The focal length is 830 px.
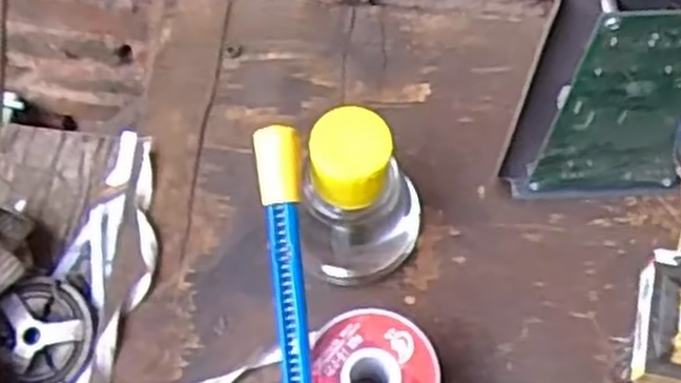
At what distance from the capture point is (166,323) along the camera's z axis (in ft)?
1.504

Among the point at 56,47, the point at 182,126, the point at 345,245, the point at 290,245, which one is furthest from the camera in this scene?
the point at 56,47

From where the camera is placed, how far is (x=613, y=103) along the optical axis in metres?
0.382

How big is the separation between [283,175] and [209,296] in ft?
0.393

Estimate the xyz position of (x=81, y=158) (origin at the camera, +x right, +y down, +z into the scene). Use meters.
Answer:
(-0.157, -0.020, 0.507)

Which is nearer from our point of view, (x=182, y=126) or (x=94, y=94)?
(x=182, y=126)

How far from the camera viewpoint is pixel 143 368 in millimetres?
451

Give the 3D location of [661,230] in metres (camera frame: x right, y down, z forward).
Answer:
(0.186, 0.023, 0.476)

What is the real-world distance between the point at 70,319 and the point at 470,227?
0.231 m

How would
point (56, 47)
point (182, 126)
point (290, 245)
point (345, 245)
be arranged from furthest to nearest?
1. point (56, 47)
2. point (182, 126)
3. point (345, 245)
4. point (290, 245)

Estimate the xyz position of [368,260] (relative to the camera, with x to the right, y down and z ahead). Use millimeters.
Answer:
(16, 39, 464)

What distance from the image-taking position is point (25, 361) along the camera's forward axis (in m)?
0.453

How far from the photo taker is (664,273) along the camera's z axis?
0.311m

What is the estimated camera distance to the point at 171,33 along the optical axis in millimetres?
524

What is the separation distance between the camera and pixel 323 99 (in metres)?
0.517

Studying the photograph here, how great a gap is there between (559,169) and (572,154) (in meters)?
0.017

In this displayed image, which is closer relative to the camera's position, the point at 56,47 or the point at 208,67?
the point at 208,67

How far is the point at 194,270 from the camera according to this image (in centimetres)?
47.1

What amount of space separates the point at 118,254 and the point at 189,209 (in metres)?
0.047

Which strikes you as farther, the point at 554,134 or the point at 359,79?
the point at 359,79

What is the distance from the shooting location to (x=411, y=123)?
1.690 ft

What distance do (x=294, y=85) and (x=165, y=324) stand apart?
16.7cm

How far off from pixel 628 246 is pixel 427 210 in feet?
0.384
